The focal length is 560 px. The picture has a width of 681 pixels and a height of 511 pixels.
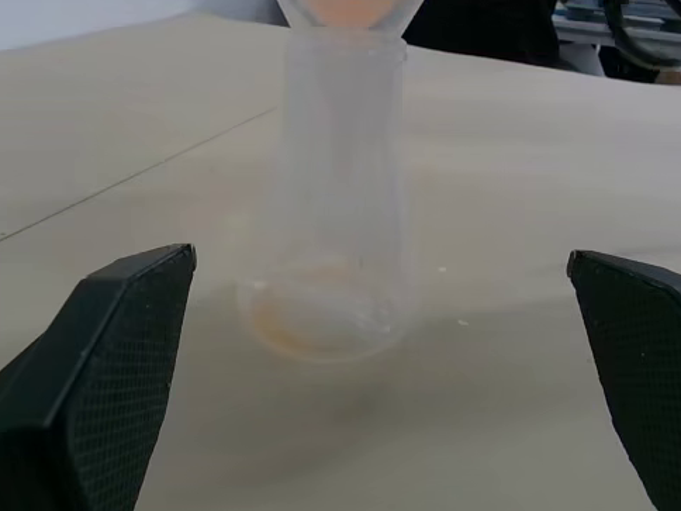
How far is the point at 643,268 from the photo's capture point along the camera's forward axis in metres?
0.084

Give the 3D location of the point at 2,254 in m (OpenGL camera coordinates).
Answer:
(-0.184, 0.001, -0.299)

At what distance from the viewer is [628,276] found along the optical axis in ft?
0.271

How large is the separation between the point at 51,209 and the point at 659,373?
13.87 inches

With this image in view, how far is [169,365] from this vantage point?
0.291 feet

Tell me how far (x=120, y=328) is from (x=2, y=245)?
0.938 ft

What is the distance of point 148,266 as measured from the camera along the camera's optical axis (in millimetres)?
83

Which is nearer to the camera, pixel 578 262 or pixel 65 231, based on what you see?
pixel 578 262

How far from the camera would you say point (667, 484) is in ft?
0.237

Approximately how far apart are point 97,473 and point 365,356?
184 millimetres

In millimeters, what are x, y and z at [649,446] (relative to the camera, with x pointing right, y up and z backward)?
(42, -26, -76)

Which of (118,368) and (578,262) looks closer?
(118,368)

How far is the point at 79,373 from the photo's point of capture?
0.200 feet

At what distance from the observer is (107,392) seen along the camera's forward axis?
0.217ft

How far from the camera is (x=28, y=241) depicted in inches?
12.27

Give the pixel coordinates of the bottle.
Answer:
(327, 209)

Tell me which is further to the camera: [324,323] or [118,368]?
[324,323]
